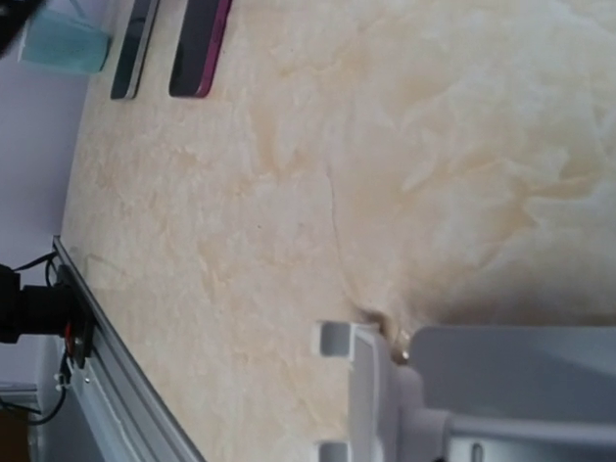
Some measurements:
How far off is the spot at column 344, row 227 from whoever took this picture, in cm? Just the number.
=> 22.8
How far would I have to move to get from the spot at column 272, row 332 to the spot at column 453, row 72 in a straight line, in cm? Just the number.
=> 15.8
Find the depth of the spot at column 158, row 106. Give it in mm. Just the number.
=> 441
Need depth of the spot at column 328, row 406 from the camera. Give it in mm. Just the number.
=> 223
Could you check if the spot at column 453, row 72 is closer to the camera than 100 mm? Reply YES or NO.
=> NO
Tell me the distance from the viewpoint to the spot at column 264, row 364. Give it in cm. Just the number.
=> 26.6
